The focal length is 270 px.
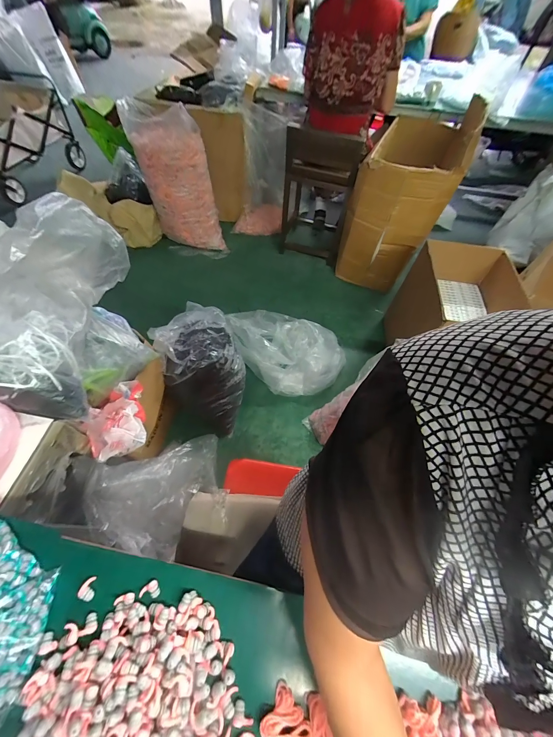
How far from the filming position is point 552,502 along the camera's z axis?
0.404ft

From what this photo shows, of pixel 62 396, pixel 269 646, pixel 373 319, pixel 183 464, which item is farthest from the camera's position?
pixel 373 319

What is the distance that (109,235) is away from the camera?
3.180 feet

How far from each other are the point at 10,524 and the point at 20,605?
0.111m

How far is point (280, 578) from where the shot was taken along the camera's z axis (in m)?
0.420

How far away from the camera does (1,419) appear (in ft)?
1.622

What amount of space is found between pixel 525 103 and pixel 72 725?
3.067m

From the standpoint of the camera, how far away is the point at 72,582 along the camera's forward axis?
0.379m

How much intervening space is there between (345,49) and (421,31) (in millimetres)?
907

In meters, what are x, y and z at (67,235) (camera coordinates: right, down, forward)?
(-0.651, -0.414, 0.852)

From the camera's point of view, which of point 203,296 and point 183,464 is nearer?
point 183,464

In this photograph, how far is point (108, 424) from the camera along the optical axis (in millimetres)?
720

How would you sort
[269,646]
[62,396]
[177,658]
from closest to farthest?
[177,658] → [269,646] → [62,396]

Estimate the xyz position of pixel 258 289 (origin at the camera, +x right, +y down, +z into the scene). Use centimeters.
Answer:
(-11.9, -51.8, 178.2)

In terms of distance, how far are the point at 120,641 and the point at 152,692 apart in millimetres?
68

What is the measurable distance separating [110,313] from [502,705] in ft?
3.670

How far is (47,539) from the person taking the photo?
15.81 inches

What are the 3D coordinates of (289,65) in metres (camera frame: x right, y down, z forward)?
(0.088, -1.998, 1.801)

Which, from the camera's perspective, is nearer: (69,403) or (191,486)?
(69,403)

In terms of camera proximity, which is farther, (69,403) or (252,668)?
(69,403)

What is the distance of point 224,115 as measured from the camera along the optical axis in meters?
1.819

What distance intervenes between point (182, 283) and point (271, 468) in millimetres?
1496

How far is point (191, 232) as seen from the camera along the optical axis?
1944 mm
